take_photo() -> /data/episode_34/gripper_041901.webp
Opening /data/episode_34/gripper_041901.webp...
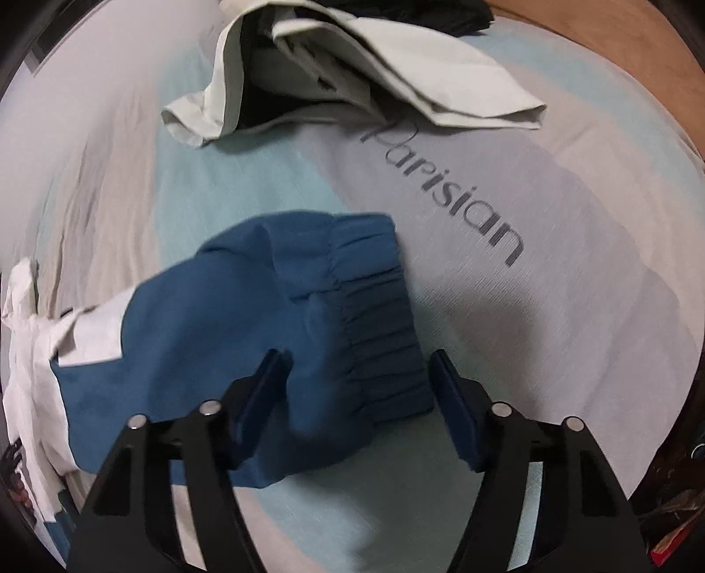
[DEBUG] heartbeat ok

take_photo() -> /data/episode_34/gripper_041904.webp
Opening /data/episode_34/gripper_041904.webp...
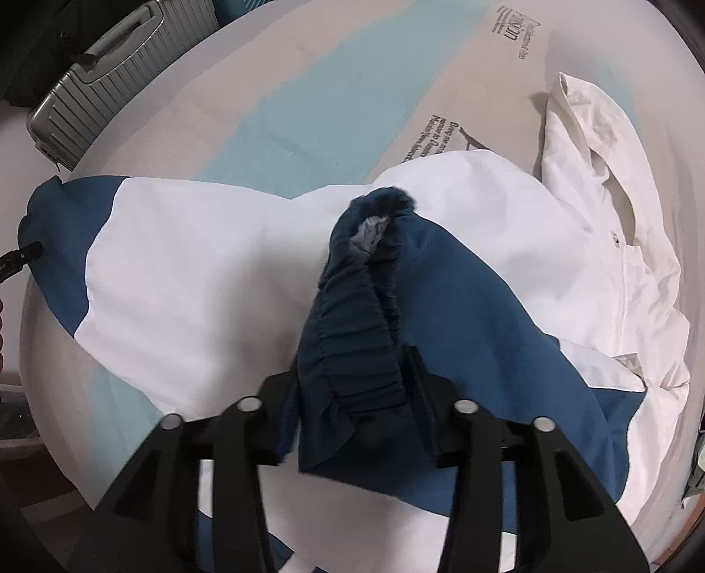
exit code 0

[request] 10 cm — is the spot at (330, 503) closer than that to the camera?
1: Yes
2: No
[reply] 2
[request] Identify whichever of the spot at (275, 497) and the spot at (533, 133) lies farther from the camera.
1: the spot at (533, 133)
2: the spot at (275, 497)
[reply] 1
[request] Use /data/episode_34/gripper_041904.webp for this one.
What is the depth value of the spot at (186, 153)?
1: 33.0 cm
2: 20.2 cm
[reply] 2
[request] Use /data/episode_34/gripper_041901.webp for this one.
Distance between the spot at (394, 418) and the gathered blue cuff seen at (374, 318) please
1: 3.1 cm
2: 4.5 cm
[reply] 2
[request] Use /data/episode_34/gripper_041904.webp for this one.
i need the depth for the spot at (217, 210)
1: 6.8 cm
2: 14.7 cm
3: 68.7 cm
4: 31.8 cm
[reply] 2
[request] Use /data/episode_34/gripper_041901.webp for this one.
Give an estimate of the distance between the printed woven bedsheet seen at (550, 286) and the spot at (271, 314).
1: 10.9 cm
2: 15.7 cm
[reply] 2
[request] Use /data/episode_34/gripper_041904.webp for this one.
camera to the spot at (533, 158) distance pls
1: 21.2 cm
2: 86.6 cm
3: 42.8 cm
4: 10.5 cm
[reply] 1
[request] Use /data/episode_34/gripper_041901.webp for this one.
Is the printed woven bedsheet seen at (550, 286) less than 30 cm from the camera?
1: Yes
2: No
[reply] 1
